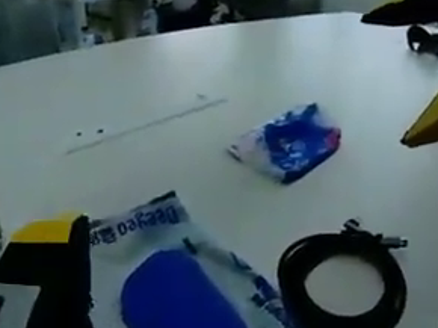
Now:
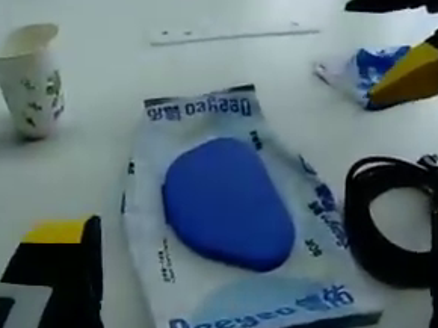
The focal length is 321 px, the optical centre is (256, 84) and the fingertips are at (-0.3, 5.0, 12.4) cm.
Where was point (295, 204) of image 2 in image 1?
[239, 300]
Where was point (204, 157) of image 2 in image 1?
[149, 274]
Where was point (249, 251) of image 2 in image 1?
out of view
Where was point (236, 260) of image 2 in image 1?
out of view
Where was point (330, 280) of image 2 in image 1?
out of view
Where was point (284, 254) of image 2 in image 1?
out of view
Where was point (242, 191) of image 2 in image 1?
[190, 299]
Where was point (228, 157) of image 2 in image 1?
[170, 269]
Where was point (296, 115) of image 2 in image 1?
[220, 207]
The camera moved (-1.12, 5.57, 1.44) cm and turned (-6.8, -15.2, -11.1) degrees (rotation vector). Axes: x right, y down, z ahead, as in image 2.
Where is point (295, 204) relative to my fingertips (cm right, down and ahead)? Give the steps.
Match in image 1: (239, 300)
Lens distortion: too large to triangulate
Estimated depth ≈ 19.8 cm
Right of the camera ≈ 2.5 cm
Down from the camera ≈ 7.9 cm
From the fingertips = (right, down, depth) − fingertips = (2.5, 7.9, 19.8) − (-0.3, 5.0, 12.4) = (2.8, 2.9, 7.4) cm
Between the fingers? no
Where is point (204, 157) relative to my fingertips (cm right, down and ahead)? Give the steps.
Match in image 1: (149, 274)
Lens distortion: too large to triangulate
Estimated depth ≈ 22.1 cm
Right of the camera ≈ -3.7 cm
Down from the camera ≈ 5.2 cm
From the fingertips = (right, down, depth) − fingertips = (-3.7, 5.2, 22.1) − (-0.3, 5.0, 12.4) = (-3.4, 0.2, 9.7) cm
Between the fingers? no
